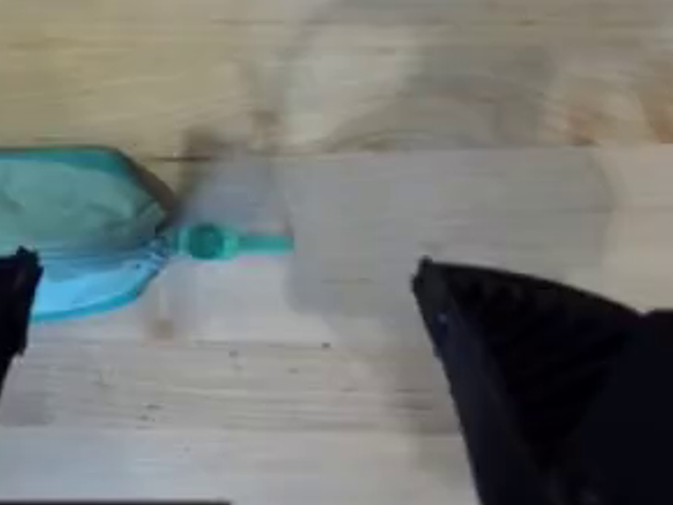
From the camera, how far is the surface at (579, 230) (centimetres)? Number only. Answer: 40.5
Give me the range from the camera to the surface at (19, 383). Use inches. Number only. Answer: 16.8
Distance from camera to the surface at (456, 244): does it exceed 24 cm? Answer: yep
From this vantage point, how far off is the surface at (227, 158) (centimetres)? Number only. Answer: 40.6
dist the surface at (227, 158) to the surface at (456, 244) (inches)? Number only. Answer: 4.5
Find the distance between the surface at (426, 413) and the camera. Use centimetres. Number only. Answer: 42.2
